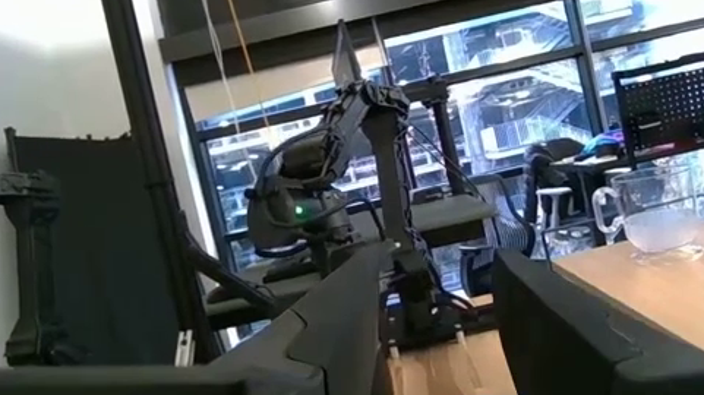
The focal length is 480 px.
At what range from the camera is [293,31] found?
3605mm

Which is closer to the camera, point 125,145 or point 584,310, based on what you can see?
point 584,310

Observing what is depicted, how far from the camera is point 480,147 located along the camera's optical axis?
362.7 cm

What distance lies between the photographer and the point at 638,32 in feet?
11.36

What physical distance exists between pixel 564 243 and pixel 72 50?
11.760ft

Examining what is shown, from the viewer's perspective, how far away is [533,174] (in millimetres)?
3365

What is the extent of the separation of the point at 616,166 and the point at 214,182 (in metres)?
2.83

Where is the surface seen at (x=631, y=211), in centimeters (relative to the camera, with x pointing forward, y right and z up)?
(46.9, 29.2, -1.5)

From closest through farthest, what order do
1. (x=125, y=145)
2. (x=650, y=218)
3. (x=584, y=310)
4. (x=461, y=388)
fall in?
1. (x=584, y=310)
2. (x=650, y=218)
3. (x=461, y=388)
4. (x=125, y=145)

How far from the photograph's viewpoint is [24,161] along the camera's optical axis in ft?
9.44

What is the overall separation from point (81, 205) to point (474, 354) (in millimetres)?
2970

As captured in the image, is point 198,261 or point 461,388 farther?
point 198,261

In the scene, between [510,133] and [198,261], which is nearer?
[198,261]

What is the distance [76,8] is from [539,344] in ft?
13.32

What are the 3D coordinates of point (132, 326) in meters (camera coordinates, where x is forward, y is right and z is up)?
(3.052, -1.338, -0.794)

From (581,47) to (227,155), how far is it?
288.8 cm

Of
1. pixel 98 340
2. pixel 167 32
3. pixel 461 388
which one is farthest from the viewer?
pixel 167 32

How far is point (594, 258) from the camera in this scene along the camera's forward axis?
501 millimetres

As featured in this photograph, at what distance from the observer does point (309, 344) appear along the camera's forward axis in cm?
6.3

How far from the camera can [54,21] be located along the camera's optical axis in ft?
11.19

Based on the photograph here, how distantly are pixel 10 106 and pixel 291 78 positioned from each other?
1.76m

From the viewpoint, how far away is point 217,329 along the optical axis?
43.35 inches

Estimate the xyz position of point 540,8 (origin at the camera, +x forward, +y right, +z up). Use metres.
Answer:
(3.539, 1.479, 1.485)
